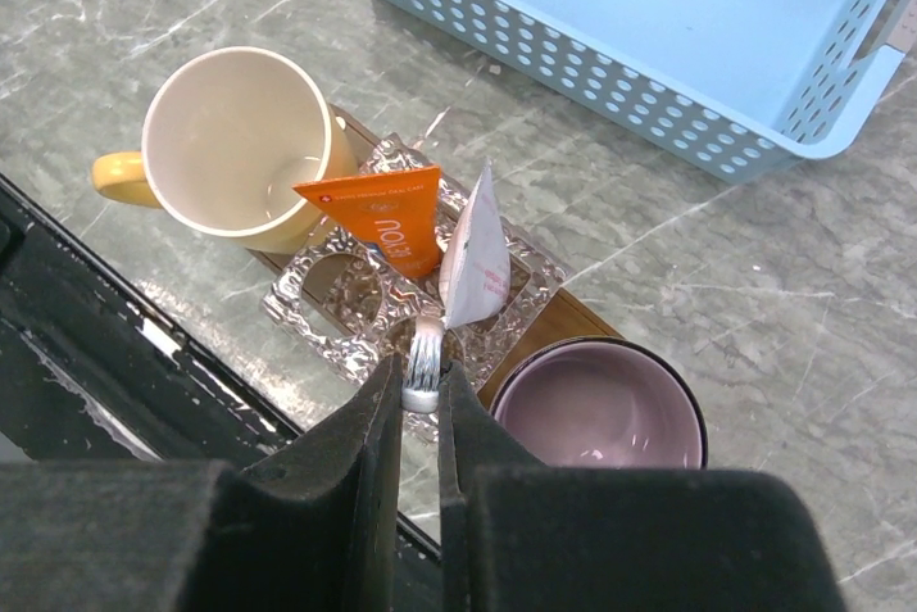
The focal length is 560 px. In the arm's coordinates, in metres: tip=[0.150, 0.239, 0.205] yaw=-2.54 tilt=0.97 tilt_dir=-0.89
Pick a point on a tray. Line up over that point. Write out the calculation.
Tray: at (557, 323)
Going straight down, the gripper lands at: (470, 361)
Gap right in the image ≈ 0.050 m
Gap up in the image ≈ 0.022 m
Image right, in the arm's axes = (cos(yaw), sin(yaw)) = (cos(-2.54), sin(-2.54)) = (-0.824, -0.566)
Image up, in the arm's axes = (-sin(yaw), cos(yaw)) = (0.566, -0.824)
Move = gap right × image right + gap up × image up = 0.050 × (-0.824, -0.566) + 0.022 × (0.566, -0.824) = (-0.029, -0.046) m
New position = tip + move = (0.150, 0.239) + (-0.029, -0.046) = (0.121, 0.193) m
Distance to move = √((-0.029)² + (-0.046)²) = 0.054 m
Lined up to begin with (within 0.02 m)? 0.054 ≥ 0.02, so no
